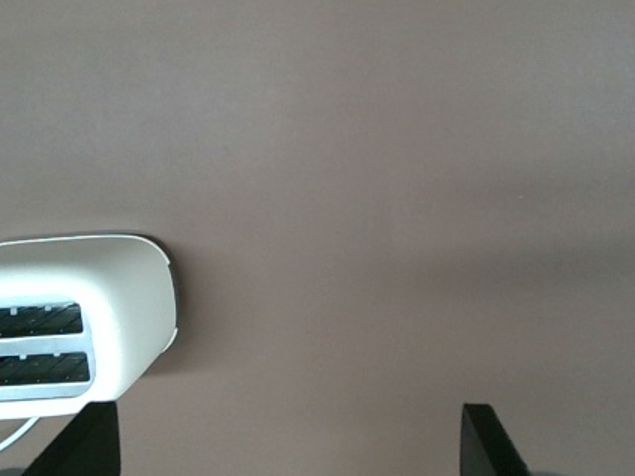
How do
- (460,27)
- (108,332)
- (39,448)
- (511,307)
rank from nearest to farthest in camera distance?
(108,332), (460,27), (511,307), (39,448)

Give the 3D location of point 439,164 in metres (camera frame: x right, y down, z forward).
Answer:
(0.125, -0.076, 0.598)

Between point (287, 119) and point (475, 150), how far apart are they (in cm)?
19.6

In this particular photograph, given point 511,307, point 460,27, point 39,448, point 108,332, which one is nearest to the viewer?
point 108,332

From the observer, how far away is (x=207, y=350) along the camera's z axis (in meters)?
0.638

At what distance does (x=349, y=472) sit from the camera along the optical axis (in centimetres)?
65.4

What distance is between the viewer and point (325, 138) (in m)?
0.597

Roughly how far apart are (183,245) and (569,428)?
465mm

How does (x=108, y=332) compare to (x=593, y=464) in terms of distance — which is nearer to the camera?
(x=108, y=332)

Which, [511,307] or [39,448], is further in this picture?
[39,448]

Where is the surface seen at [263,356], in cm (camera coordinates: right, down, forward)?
(-5.9, 12.8, 63.7)

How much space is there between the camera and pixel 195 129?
0.601 meters

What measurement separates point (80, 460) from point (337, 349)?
0.513 metres

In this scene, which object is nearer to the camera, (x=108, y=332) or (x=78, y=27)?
(x=108, y=332)

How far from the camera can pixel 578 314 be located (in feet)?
2.026

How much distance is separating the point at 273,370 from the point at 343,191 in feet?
0.684

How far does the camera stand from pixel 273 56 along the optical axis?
586mm

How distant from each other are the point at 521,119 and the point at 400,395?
0.320 meters

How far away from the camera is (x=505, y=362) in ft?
2.062

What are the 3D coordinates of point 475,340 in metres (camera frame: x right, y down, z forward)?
(0.169, 0.109, 0.626)

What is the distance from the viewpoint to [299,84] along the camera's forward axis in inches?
23.21

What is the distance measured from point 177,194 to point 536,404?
448 mm

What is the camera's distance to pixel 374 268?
0.617 metres
